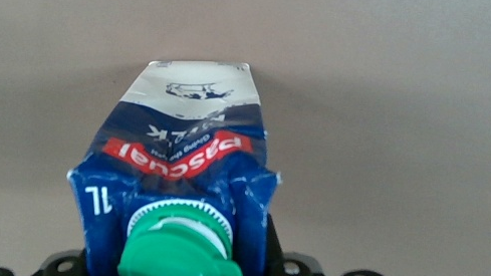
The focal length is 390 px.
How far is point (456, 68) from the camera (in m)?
0.299
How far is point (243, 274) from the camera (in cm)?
12.3
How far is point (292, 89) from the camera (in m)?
0.295
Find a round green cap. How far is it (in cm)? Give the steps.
Position in the image: (178, 269)
Edge pixels: (117, 268), (230, 256)
Size in pixels = √((230 - 117)² + (268 - 256)²) = 114 px
Physical size ≈ 3.3 cm
Distance = focal length × physical size / size in pixels = 390 × 3.3 / 114 = 11.3 cm
